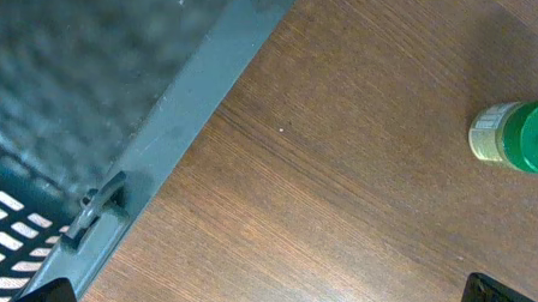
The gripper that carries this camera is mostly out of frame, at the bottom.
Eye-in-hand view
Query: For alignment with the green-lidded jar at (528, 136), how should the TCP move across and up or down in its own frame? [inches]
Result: right 8.8, down 2.3
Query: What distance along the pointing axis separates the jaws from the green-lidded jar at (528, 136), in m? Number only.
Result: 0.242
